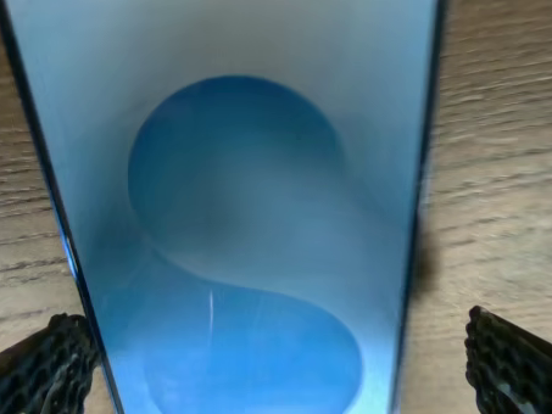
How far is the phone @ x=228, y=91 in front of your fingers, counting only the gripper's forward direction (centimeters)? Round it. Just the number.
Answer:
1
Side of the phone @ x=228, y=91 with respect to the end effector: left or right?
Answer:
left
